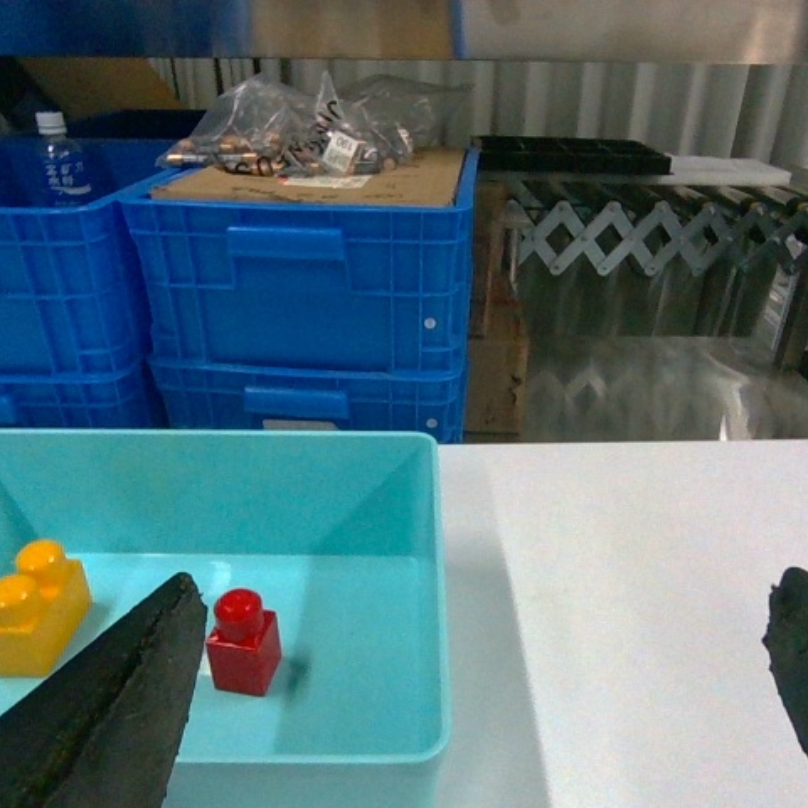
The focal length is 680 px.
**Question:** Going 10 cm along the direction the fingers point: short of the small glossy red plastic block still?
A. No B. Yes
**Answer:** B

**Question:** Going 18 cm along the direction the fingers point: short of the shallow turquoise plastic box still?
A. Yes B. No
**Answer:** A

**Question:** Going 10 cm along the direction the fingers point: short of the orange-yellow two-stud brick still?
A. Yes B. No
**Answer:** A

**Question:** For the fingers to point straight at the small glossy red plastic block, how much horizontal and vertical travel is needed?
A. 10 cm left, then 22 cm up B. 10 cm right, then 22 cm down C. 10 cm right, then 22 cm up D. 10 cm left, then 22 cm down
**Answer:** D

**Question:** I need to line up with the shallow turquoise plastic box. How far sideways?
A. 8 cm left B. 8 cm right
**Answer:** A

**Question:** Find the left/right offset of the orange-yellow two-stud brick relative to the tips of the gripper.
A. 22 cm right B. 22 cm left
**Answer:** B

